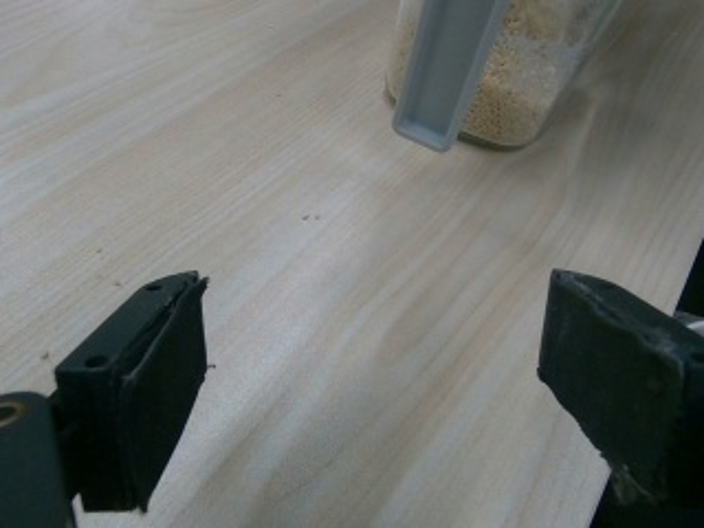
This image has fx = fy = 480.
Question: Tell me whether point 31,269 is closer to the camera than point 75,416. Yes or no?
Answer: No.

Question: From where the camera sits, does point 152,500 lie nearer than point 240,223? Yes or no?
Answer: Yes.

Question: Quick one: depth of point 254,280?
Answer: 0.15 m.

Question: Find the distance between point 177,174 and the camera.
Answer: 0.17 m.

